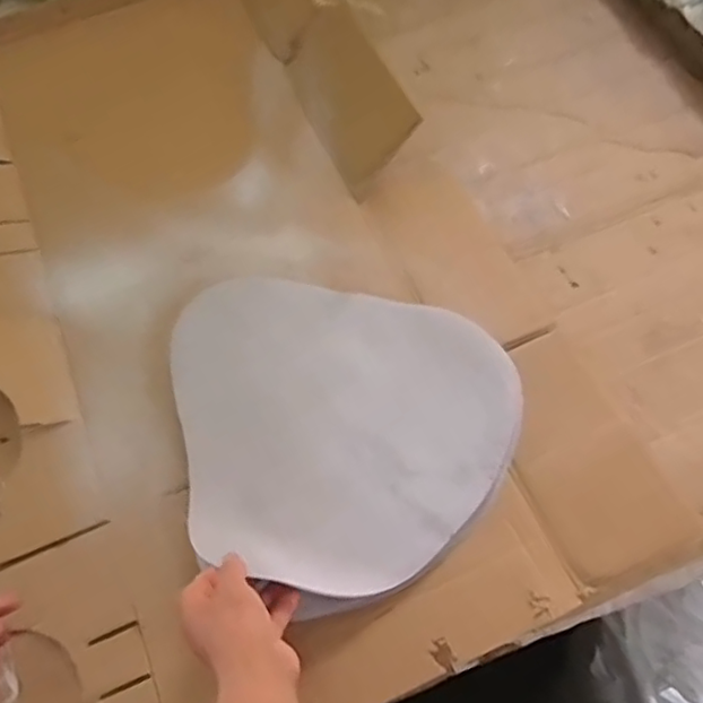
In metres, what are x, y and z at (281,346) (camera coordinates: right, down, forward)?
(-0.065, -0.005, 0.646)

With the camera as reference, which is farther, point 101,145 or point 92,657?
point 101,145

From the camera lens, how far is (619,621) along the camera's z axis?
756mm

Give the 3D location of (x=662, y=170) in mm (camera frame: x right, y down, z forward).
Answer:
(365, -213, 806)

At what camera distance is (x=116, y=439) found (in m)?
0.679

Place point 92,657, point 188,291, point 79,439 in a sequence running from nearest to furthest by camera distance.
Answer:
1. point 92,657
2. point 79,439
3. point 188,291

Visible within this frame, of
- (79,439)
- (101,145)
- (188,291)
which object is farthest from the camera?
(101,145)

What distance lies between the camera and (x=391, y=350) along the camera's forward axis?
25.71 inches

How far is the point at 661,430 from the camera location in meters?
0.643

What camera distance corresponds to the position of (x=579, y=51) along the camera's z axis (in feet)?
2.898

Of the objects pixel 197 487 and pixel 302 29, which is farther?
pixel 302 29

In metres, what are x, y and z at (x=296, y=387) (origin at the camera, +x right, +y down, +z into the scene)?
(-0.051, 0.033, 0.635)

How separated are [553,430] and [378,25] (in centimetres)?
59.1

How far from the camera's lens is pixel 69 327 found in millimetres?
736

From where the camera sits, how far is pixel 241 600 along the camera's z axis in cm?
48.9

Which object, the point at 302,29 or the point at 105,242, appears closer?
the point at 105,242

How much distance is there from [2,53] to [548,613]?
3.087 feet

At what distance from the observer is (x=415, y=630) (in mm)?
576

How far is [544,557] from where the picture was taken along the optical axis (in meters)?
0.595

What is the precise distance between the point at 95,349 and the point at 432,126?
46.7cm

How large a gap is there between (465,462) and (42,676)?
41.3cm

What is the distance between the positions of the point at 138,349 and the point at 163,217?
0.568 feet

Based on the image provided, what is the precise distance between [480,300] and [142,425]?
1.216 feet
